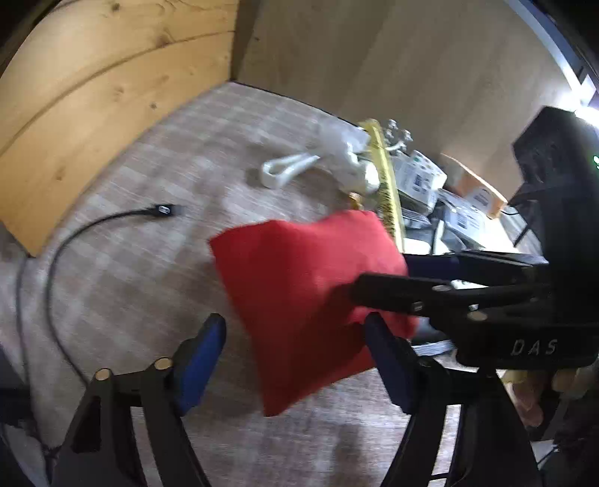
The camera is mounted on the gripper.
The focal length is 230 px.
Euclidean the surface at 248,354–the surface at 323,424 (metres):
0.063
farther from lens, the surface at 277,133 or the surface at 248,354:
surface at 277,133
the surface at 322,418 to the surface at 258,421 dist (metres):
0.038
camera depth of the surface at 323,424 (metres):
0.108
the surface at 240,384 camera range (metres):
0.110
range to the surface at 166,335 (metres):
0.109
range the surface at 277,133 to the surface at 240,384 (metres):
0.229
